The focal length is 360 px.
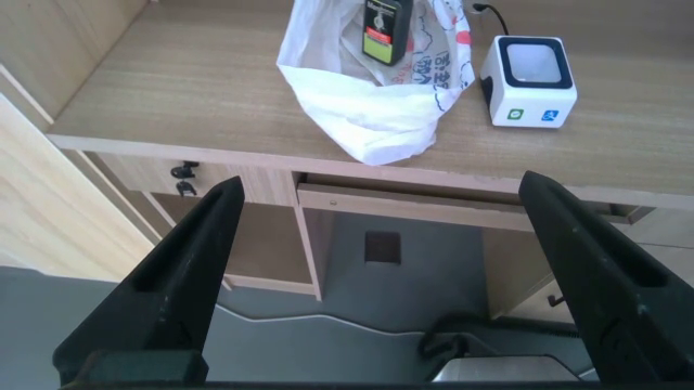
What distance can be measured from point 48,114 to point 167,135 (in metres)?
0.166

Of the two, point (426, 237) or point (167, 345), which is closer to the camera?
point (167, 345)

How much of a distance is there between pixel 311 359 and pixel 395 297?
0.982ft

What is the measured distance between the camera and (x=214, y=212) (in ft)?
0.360

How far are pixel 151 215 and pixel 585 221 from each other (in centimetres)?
75.9

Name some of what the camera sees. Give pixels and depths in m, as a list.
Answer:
- bag (373,88): 0.401 m

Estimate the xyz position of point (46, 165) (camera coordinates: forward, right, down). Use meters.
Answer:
(0.537, -0.458, -0.056)

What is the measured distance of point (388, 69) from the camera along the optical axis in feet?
1.777

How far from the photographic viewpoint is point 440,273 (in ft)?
3.677

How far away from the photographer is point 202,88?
0.515m

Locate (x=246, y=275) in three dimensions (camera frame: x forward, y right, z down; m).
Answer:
(0.985, -0.277, 0.205)

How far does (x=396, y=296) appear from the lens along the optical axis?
1.082 m

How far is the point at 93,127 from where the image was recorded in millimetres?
471

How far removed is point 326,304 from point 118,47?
0.812 metres

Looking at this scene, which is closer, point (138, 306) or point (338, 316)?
point (138, 306)

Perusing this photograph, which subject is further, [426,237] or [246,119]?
[426,237]

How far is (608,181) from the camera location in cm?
43.9

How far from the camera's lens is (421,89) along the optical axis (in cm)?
40.8
